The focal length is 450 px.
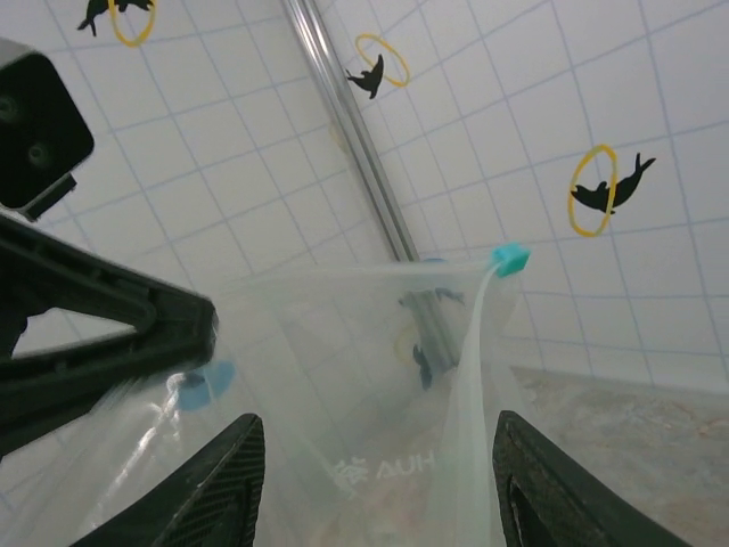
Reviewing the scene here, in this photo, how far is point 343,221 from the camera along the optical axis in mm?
715

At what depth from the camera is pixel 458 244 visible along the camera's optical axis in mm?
682

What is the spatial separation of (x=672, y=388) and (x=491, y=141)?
0.36 meters

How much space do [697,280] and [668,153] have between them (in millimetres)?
138

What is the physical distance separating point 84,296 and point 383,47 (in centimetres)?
60.3

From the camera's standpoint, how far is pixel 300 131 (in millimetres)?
678

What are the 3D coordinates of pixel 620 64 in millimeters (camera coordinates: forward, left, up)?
(420, -239, 200)

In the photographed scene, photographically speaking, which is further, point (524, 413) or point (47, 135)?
point (524, 413)

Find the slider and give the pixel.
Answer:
[509, 259]

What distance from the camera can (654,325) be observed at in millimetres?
511

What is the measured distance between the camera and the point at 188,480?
0.07 meters

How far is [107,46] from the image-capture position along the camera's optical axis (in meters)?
0.53

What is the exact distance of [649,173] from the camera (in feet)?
1.46

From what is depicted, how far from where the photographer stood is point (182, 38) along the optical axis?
583mm

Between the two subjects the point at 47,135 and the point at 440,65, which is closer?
the point at 47,135

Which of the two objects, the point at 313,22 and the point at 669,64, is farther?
the point at 313,22

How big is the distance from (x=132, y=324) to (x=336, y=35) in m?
0.67

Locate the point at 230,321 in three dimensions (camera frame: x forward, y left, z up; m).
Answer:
(0.604, 0.187, -0.065)
